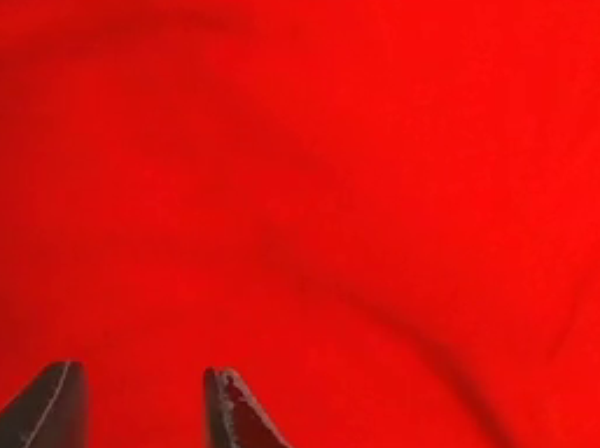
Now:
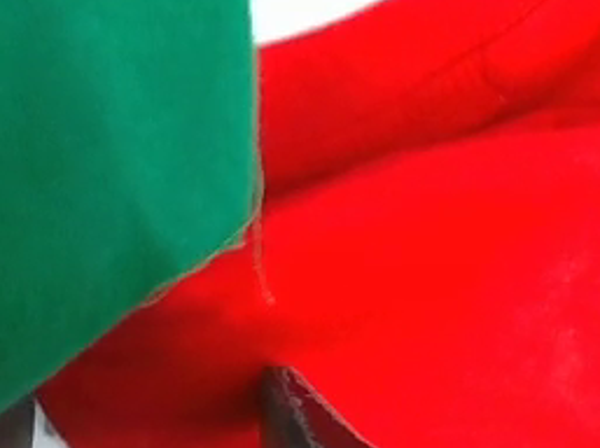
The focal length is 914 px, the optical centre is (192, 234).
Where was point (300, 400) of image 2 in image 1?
on the gripper
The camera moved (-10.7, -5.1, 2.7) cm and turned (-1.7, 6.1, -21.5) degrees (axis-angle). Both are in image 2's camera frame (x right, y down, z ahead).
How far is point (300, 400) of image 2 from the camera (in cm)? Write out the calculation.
Same point in image 1: it moves with the camera, so can't triangulate
Estimated depth ≈ 12.4 cm
